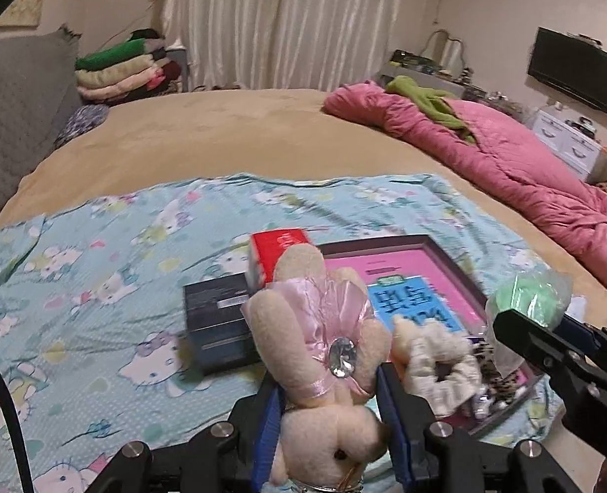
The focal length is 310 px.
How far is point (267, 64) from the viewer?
2.492 m

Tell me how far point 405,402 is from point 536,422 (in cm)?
35.3

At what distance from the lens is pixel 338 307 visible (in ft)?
0.384

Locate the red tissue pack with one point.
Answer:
[276,243]

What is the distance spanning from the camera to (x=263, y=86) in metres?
2.614

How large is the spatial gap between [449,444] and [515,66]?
9.829ft

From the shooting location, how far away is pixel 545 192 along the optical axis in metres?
0.676

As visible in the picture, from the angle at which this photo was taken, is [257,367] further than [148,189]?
No

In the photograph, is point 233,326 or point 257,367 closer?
point 233,326

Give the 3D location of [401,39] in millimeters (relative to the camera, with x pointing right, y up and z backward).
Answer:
(989, 2373, -2710)

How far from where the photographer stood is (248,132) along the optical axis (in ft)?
3.034

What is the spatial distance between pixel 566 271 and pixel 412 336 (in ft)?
1.850

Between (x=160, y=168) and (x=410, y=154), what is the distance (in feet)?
2.448

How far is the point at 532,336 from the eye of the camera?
0.366 feet

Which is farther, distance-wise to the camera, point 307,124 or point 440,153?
point 307,124

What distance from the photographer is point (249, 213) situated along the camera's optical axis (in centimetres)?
54.7

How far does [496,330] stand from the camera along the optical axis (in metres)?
0.132

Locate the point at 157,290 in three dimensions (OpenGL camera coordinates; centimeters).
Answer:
(-20.3, -5.4, -38.4)
